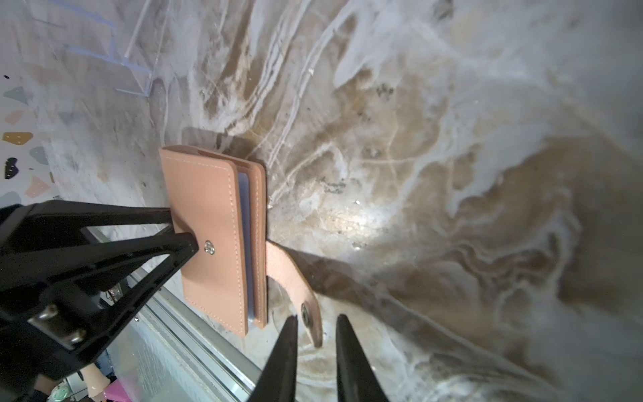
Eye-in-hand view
**Question:** Work out how far the stud at (305, 315) is from the camera's viewpoint.
**Answer:** 10.6 cm

**Question:** Looking at this photo, what's the depth of the spot at (421, 180)?
**Answer:** 7.7 cm

**Question:** Looking at this photo, what's the depth of the spot at (316, 55)?
**Answer:** 8.7 cm

**Question:** Compare the depth of the spot at (313, 45) and the spot at (485, 114); which is closer to the camera?
**Answer:** the spot at (485, 114)

**Question:** The spot at (499, 235) nearer to the lens than the spot at (235, 320)?
**Answer:** yes

**Question:** So how far away from us is the spot at (499, 152) in this picture?
**Answer:** 6.4 cm

